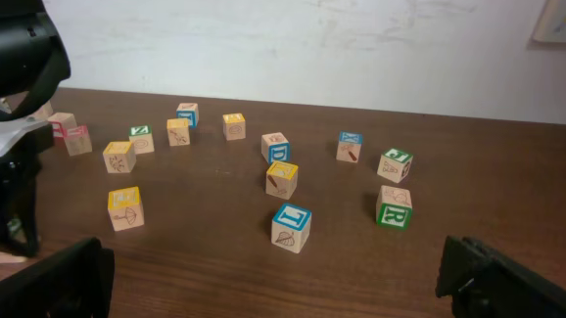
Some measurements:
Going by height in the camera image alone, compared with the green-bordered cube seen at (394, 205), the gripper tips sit lower.
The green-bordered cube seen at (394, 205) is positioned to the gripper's right.
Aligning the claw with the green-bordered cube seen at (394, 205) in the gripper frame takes 14 centimetres to the right and 13 centimetres down.
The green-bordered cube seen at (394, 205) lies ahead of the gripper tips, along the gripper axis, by 20 centimetres.
